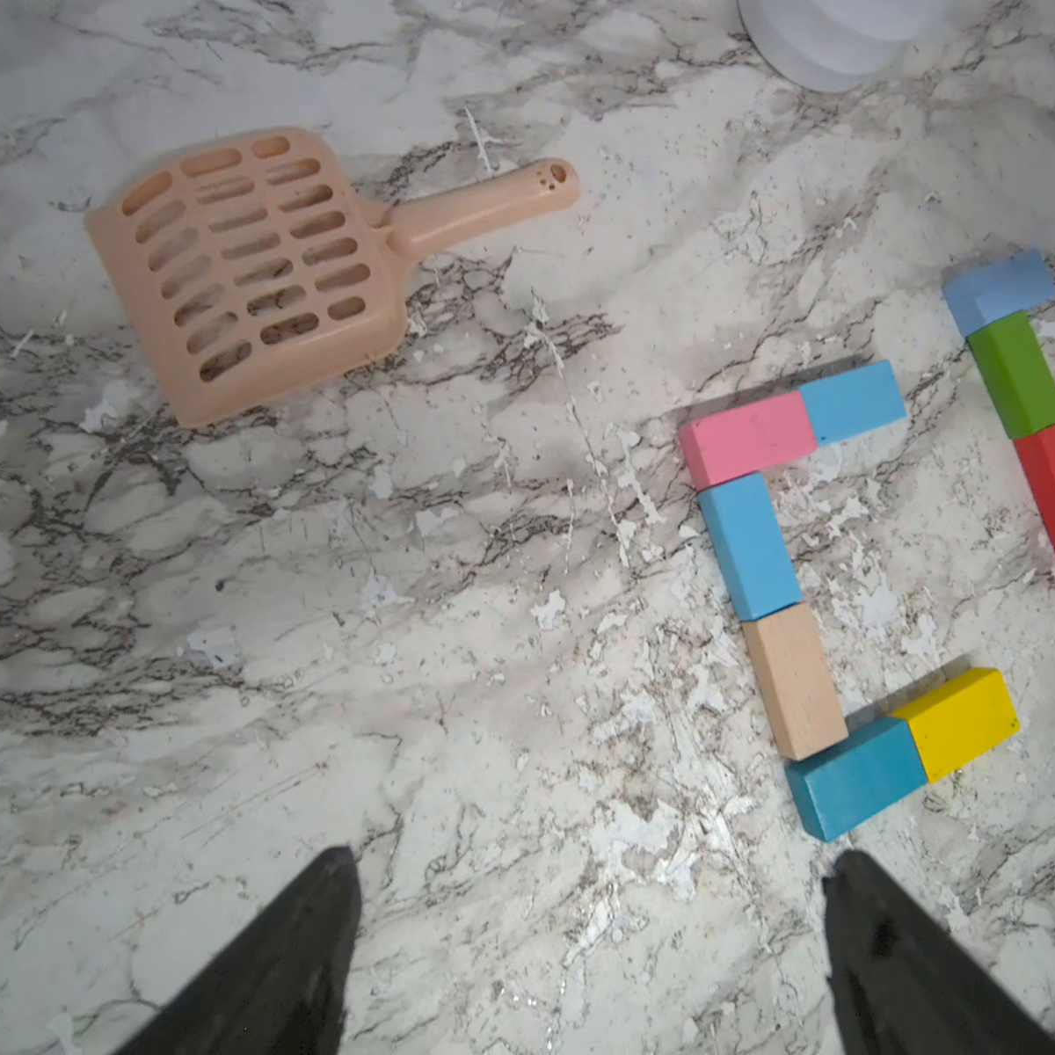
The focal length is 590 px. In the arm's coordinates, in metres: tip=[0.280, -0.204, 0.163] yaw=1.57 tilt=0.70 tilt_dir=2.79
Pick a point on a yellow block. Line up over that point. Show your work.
Yellow block: pixel (964, 719)
Where the gripper would land: (484, 741)
Error right in the picture ≈ 0.225 m
Error up in the picture ≈ 0.002 m
Picture right, in the arm's axes = (cos(yaw), sin(yaw)) = (cos(1.57), sin(1.57)) = (0.001, 1.000)
Picture up, in the arm's axes = (-sin(yaw), cos(yaw)) = (-1.000, 0.001)
Move = error right · picture right + error up · picture up = 0.225 · (0.001, 1.000) + 0.002 · (-1.000, 0.001) = (-0.002, 0.225) m
Goal = tip + move = (0.280, -0.204) + (-0.002, 0.225) = (0.278, 0.021) m
Length of the move = √((-0.002)² + 0.225²) = 0.225 m
Lined up to begin with (within 0.02 m)? 0.225 ≥ 0.02, so no
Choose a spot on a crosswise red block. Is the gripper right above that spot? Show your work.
Crosswise red block: pixel (1051, 452)
Where the gripper would land: (484, 741)
Error right in the picture ≈ 0.298 m
Error up in the picture ≈ 0.132 m
Picture right, in the arm's axes = (cos(yaw), sin(yaw)) = (cos(1.57), sin(1.57)) = (0.001, 1.000)
Picture up, in the arm's axes = (-sin(yaw), cos(yaw)) = (-1.000, 0.001)
Move = error right · picture right + error up · picture up = 0.298 · (0.001, 1.000) + 0.132 · (-1.000, 0.001) = (-0.132, 0.298) m
Goal = tip + move = (0.280, -0.204) + (-0.132, 0.298) = (0.148, 0.094) m
Length of the move = √((-0.132)² + 0.298²) = 0.326 m
Lined up (within 0.02 m)? 0.326 ≥ 0.02, so no
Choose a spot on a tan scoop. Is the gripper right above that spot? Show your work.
Tan scoop: pixel (260, 269)
Where the gripper would land: (484, 741)
Error right in the picture ≈ -0.090 m
Error up in the picture ≈ 0.165 m
Picture right, in the arm's axes = (cos(yaw), sin(yaw)) = (cos(1.57), sin(1.57)) = (0.001, 1.000)
Picture up, in the arm's axes = (-sin(yaw), cos(yaw)) = (-1.000, 0.001)
Move = error right · picture right + error up · picture up = -0.090 · (0.001, 1.000) + 0.165 · (-1.000, 0.001) = (-0.165, -0.090) m
Goal = tip + move = (0.280, -0.204) + (-0.165, -0.090) = (0.115, -0.294) m
Length of the move = √((-0.165)² + (-0.090)²) = 0.188 m
Lined up (within 0.02 m)? 0.188 ≥ 0.02, so no
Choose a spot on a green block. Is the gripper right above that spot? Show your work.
Green block: pixel (1016, 375)
Where the gripper would land: (484, 741)
Error right in the picture ≈ 0.279 m
Error up in the picture ≈ 0.170 m
Picture right, in the arm's axes = (cos(yaw), sin(yaw)) = (cos(1.57), sin(1.57)) = (0.001, 1.000)
Picture up, in the arm's axes = (-sin(yaw), cos(yaw)) = (-1.000, 0.001)
Move = error right · picture right + error up · picture up = 0.279 · (0.001, 1.000) + 0.170 · (-1.000, 0.001) = (-0.170, 0.279) m
Goal = tip + move = (0.280, -0.204) + (-0.170, 0.279) = (0.110, 0.075) m
Length of the move = √((-0.170)² + 0.279²) = 0.327 m
Lined up (within 0.02 m)? 0.327 ≥ 0.02, so no
